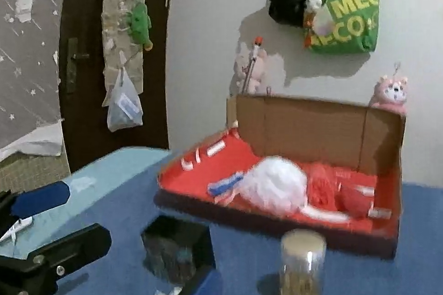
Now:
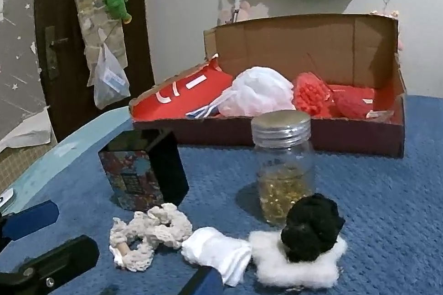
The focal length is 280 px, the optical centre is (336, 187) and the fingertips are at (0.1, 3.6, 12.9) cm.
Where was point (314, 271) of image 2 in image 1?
out of view
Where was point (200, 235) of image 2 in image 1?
out of view
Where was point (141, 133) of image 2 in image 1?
[184, 225]
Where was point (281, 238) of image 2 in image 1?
out of view
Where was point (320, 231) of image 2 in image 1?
out of view
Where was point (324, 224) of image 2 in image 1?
out of view
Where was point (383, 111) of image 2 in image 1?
[382, 209]
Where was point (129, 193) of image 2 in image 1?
[165, 268]
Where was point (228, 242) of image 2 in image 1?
out of view
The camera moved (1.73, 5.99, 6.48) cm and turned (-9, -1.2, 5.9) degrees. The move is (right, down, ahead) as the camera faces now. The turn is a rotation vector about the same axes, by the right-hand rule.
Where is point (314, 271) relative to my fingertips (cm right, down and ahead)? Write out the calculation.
Same point in image 1: out of view, so can't triangulate
Depth ≈ 15.4 cm
Right of the camera ≈ -1.3 cm
Down from the camera ≈ 4.8 cm
From the fingertips = (right, down, depth) - fingertips = (-1.3, 4.8, 15.4) - (0.1, 3.6, 12.9) = (-1.4, 1.2, 2.5) cm
Would the fingertips close on that exact spot? no
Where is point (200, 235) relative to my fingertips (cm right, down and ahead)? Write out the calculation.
Same point in image 1: out of view, so can't triangulate
Depth ≈ 17.2 cm
Right of the camera ≈ -9.2 cm
Down from the camera ≈ 3.2 cm
From the fingertips = (right, down, depth) - fingertips = (-9.2, 3.2, 17.2) - (0.1, 3.6, 12.9) = (-9.3, -0.4, 4.3) cm
Would the fingertips close on that exact spot? no
